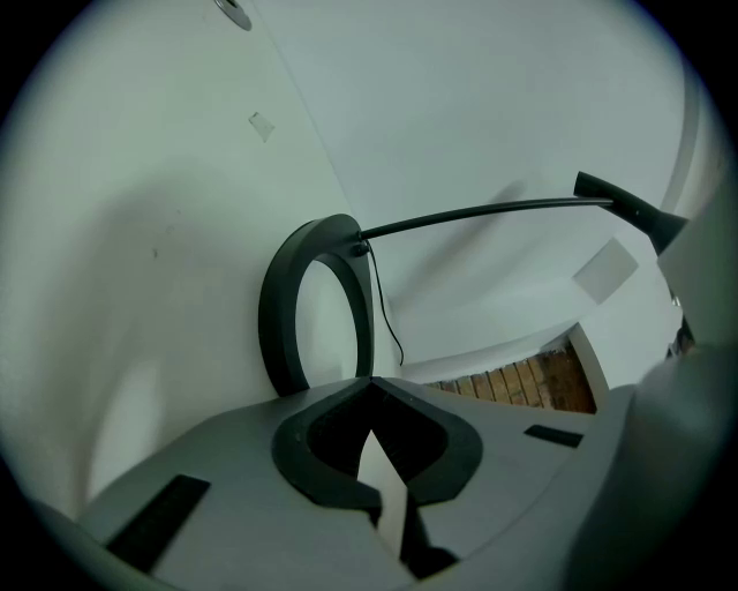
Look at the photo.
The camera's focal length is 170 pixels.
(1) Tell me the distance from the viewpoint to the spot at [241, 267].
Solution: ~65 millimetres
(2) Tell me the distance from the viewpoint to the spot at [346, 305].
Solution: ~158 millimetres
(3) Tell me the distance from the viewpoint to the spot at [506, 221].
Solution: ~277 millimetres
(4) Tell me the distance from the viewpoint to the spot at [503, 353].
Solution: ~440 millimetres
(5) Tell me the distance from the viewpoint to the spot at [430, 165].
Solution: ~218 millimetres
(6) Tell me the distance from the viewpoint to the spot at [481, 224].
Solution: ~287 millimetres
